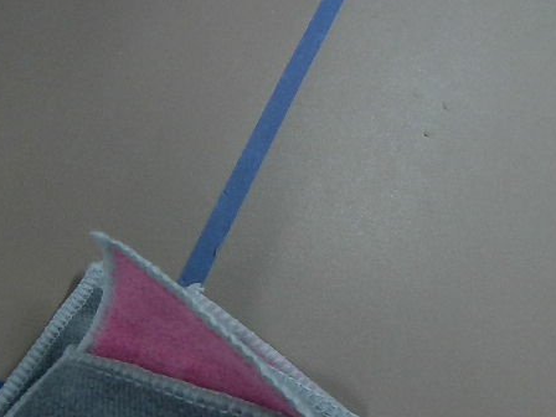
(1) Which has more distance from the camera: point [29, 19] or point [391, 60]?
Solution: point [391, 60]
(2) Between point [407, 359] and point [205, 51], what's the distance?
Solution: 169 mm
(3) Give the depth of point [421, 5] relative to the camera.
Solution: 309 mm
(4) Point [407, 359] — depth?
Solution: 262 mm
